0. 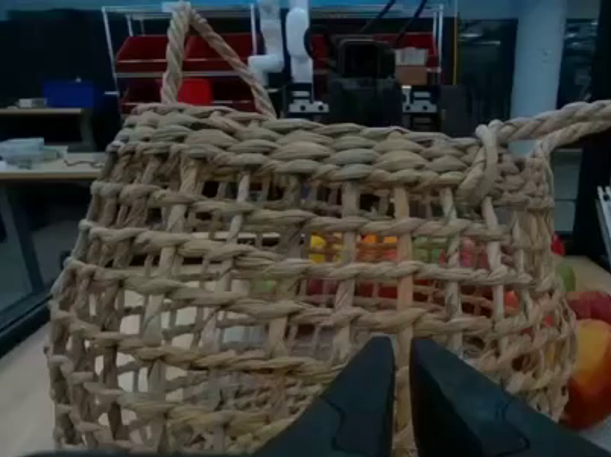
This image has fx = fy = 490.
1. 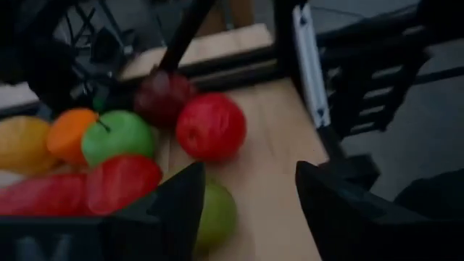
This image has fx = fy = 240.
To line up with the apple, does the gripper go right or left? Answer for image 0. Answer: right
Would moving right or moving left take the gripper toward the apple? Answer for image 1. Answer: left
